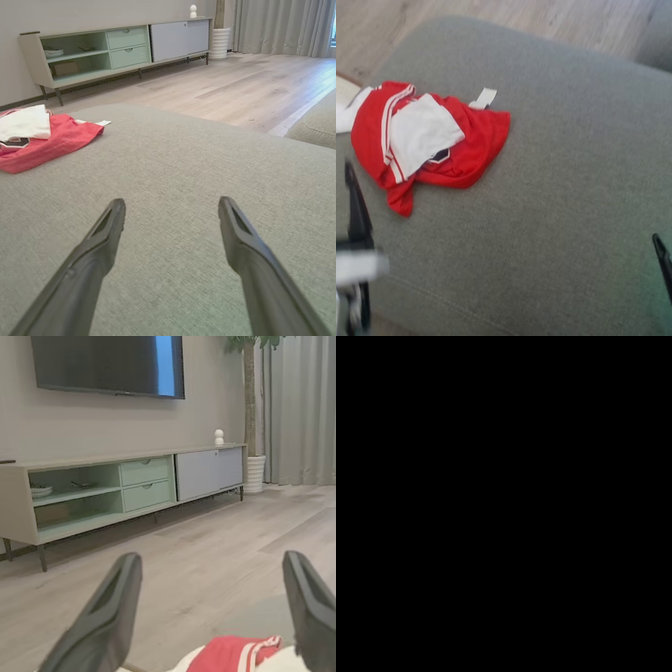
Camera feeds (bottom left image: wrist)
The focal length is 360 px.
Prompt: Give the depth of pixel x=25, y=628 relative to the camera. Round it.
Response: Looks like 126 centimeters.

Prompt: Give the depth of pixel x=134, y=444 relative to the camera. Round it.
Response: Looks like 264 centimeters.

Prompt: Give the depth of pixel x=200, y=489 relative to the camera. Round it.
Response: Looks like 266 centimeters.

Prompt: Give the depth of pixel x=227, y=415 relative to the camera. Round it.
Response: Looks like 349 centimeters.

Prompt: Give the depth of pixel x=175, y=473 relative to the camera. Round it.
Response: Looks like 242 centimeters.

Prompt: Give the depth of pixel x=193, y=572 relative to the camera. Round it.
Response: Looks like 162 centimeters.

